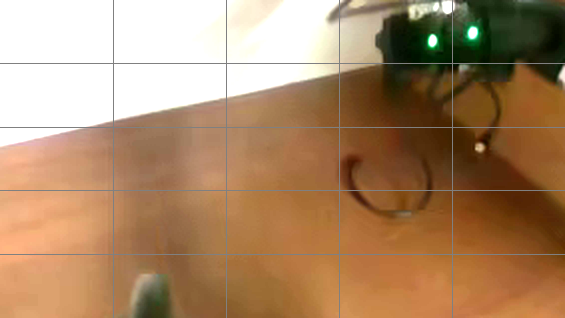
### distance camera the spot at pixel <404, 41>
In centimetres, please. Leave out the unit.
71.8

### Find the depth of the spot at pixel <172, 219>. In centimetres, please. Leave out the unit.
70.7

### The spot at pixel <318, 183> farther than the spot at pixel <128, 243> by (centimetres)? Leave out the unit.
21.2

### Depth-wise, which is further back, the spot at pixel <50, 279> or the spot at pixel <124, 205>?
spot at pixel <124, 205>

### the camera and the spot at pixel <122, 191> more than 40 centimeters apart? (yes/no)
yes

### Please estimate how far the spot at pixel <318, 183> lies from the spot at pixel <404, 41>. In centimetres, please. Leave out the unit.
23.2

